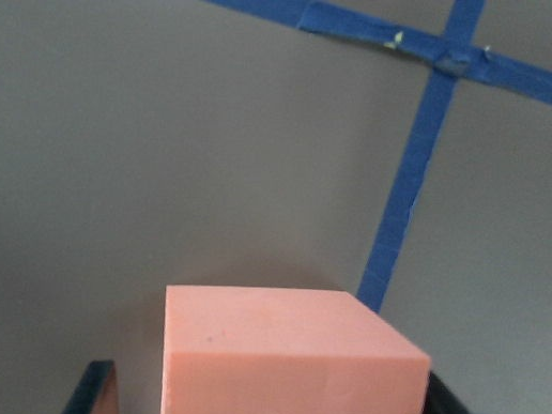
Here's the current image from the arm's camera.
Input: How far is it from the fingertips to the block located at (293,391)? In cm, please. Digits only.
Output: 4.8
